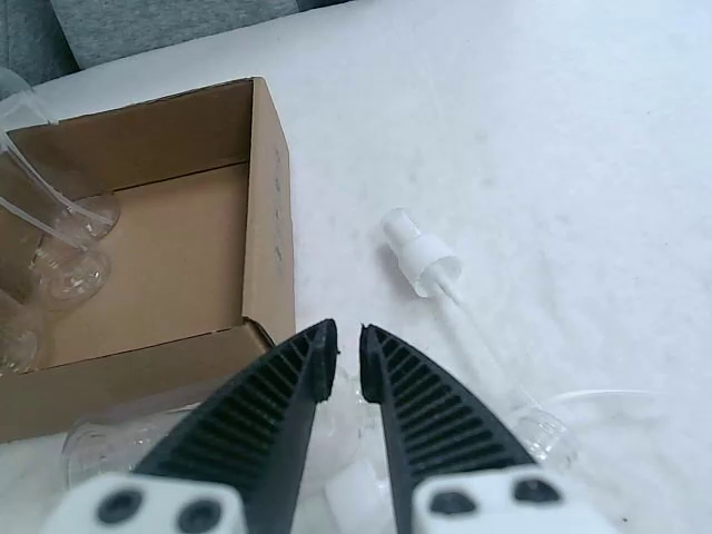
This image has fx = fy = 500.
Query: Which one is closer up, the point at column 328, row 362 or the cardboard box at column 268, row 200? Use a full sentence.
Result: The point at column 328, row 362 and the cardboard box at column 268, row 200 differ in depth, and the closer of them is the point at column 328, row 362.
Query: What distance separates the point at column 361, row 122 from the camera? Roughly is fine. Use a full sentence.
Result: The depth at the point at column 361, row 122 is 33 cm.
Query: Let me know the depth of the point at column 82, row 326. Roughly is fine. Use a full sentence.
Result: The point at column 82, row 326 sits 27 cm from the camera.
